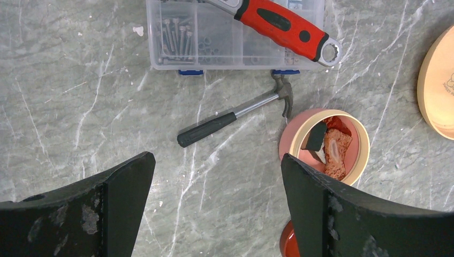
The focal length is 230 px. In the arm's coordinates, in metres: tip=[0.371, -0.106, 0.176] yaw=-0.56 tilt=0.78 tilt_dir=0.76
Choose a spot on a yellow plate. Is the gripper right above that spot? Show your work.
Yellow plate: at (436, 80)
Where the gripper would land: (192, 127)
Offset right in the picture: about 0.397 m
Offset up in the picture: about 0.073 m
Picture right, in the arm's axes = (cos(yaw), sin(yaw)) = (cos(-0.56), sin(-0.56)) = (0.847, -0.531)
Picture up, in the arm's axes = (-sin(yaw), cos(yaw)) = (0.531, 0.847)
Move = offset right * picture right + offset up * picture up = 0.397 * (0.847, -0.531) + 0.073 * (0.531, 0.847) = (0.375, -0.149) m
Target = tip + move = (0.371, -0.106) + (0.375, -0.149) = (0.746, -0.255) m
Distance to move = sqrt(0.375^2 + (-0.149)^2) = 0.404 m
Lined up (within 0.02 m)? 0.404 >= 0.02, so no
